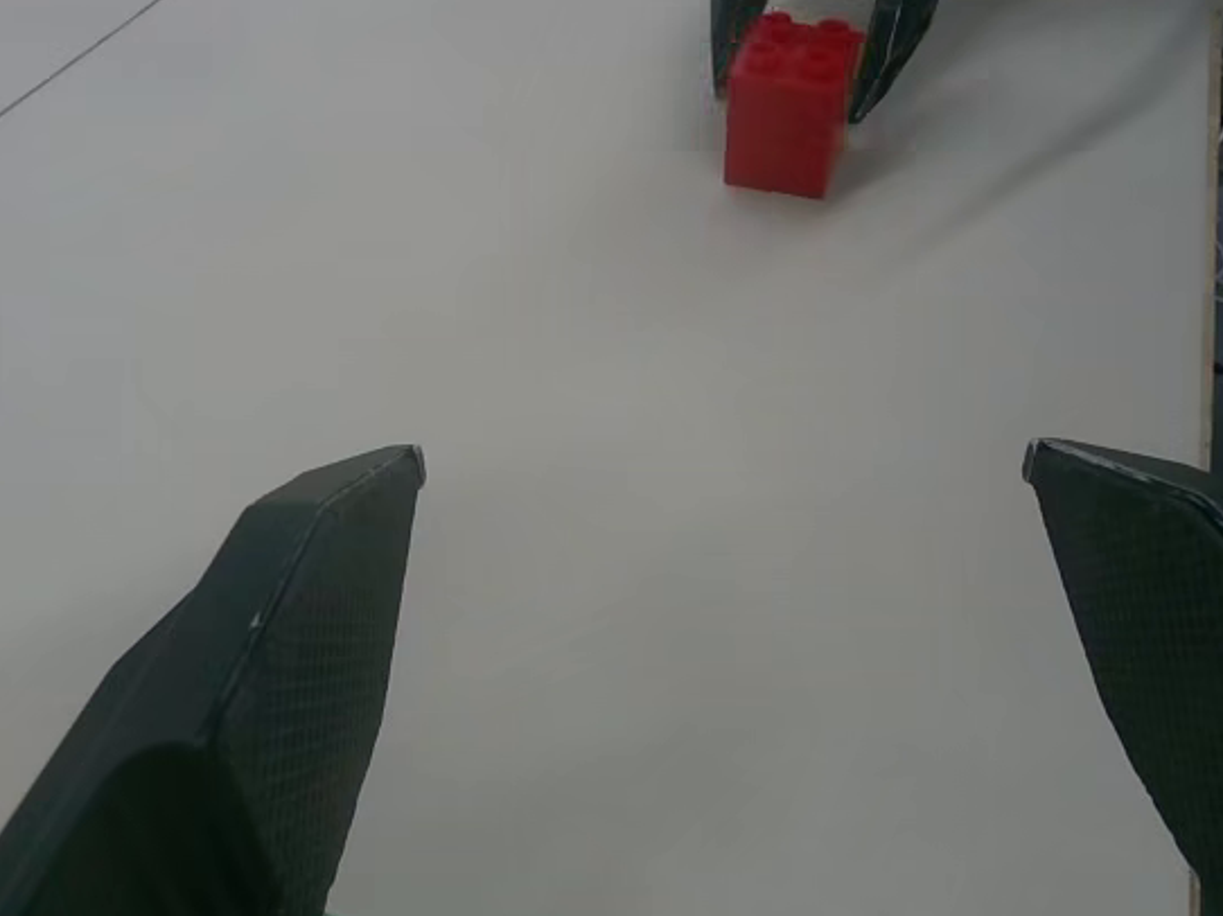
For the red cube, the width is thirty-three millimetres.
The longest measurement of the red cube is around forty-eight millimetres.
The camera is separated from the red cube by two hundred thirty-six millimetres.
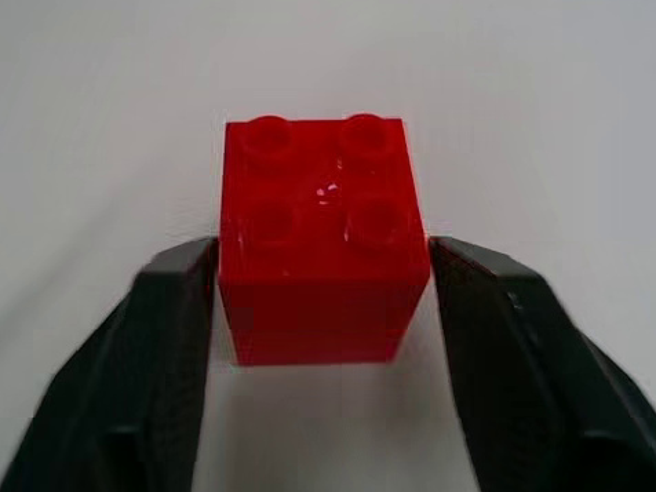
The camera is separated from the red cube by eighty-seven millimetres.
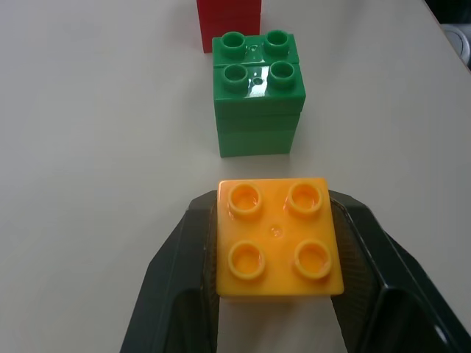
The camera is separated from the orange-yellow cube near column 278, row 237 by seventy-nine millimetres.
